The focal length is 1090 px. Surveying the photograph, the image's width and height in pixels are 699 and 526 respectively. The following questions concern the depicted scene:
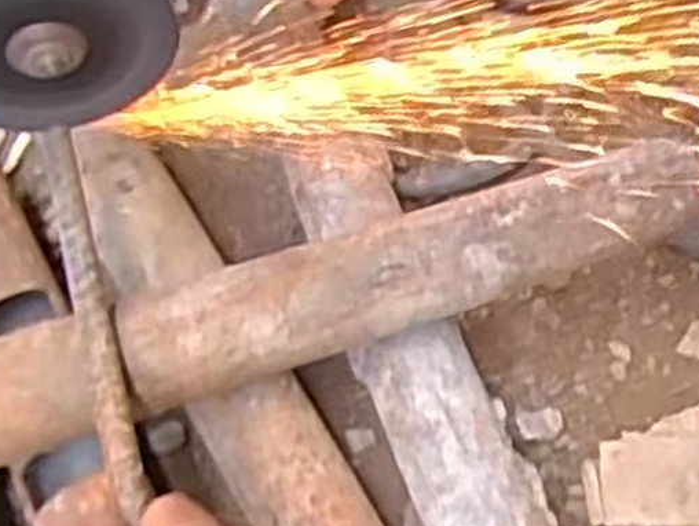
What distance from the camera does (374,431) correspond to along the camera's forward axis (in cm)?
52.2

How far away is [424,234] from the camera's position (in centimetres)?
46.2

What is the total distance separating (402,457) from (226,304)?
104 millimetres

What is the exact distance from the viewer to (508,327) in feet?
1.813

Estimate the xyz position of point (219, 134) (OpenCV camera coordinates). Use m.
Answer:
(-0.057, -0.057, 0.487)

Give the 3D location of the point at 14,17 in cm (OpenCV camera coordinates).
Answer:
(-12.2, -9.0, 40.4)

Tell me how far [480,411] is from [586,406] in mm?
84

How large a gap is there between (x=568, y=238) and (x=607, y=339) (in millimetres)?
100

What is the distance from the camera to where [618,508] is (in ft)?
1.638

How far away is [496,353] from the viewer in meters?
0.544

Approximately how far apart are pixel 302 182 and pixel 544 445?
0.173 meters

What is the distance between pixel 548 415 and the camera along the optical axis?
531mm

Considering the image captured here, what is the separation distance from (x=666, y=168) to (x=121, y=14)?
0.244m

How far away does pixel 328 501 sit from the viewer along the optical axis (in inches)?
17.75

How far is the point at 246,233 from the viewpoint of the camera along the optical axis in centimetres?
58.3

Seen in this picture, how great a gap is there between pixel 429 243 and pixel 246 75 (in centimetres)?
11.3

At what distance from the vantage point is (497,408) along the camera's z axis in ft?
1.582

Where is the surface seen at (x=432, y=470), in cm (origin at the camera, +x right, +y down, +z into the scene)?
(3.5, 8.5, 46.2)
